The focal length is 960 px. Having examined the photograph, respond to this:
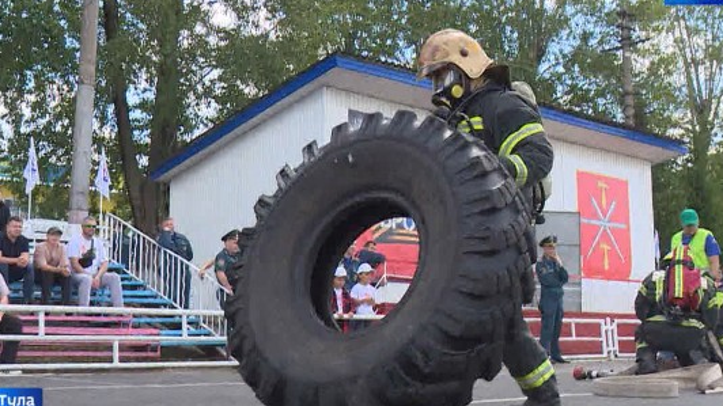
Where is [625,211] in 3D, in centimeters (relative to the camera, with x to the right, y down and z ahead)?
(630, 19, 2269)

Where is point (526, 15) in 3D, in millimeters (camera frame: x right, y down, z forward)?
(5715, -6489, 33099)

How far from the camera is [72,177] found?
15.9 metres

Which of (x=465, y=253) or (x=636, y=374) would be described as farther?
(x=636, y=374)

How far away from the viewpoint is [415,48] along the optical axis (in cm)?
3130

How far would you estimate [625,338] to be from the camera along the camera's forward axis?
59.5 feet

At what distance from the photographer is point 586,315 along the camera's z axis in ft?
62.4

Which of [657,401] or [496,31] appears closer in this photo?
[657,401]

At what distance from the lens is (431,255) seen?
171 inches

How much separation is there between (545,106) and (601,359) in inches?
228

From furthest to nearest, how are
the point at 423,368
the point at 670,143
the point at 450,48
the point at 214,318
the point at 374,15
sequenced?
the point at 374,15 → the point at 670,143 → the point at 214,318 → the point at 450,48 → the point at 423,368

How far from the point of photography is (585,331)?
1789cm

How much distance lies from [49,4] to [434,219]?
19.3 meters

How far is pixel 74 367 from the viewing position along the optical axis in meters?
10.7

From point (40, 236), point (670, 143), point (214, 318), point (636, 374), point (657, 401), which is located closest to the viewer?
point (657, 401)

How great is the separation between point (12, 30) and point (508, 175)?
19.5 metres

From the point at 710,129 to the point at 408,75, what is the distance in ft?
86.9

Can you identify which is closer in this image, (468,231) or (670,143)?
(468,231)

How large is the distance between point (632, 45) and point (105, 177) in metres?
19.1

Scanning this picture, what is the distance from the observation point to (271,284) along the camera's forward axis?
195 inches

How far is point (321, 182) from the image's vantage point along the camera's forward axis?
5.02 metres

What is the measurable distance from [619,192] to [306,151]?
18396mm

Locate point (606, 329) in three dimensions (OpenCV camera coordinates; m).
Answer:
(4.38, 2.26, 17.00)
